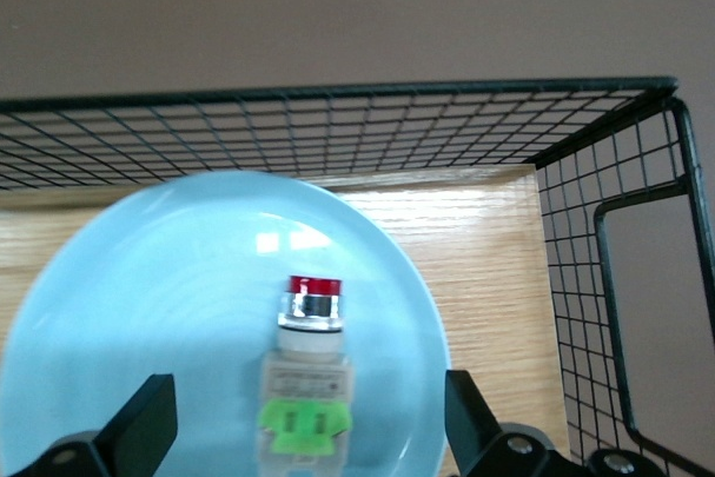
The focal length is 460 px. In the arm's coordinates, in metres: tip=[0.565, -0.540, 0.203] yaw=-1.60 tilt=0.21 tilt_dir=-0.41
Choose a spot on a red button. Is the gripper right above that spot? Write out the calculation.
Red button: at (304, 388)
Spot straight below the gripper: (312, 363)
Gap right in the picture ≈ -0.004 m
Gap up in the picture ≈ -0.009 m
Picture right, in the arm's axes = (cos(yaw), sin(yaw)) = (cos(-1.60), sin(-1.60)) = (-0.029, -1.000)
Picture up, in the arm's axes = (-sin(yaw), cos(yaw)) = (1.000, -0.029)
Move = gap right × picture right + gap up × picture up = -0.004 × (-0.029, -1.000) + (-0.009) × (1.000, -0.029) = (-0.009, 0.004) m
Target = tip + move = (0.565, -0.540) + (-0.009, 0.004) = (0.556, -0.536) m
Length of the move = √((-0.009)² + 0.004²) = 0.010 m
Lined up (within 0.02 m)? 0.010 < 0.02, so yes
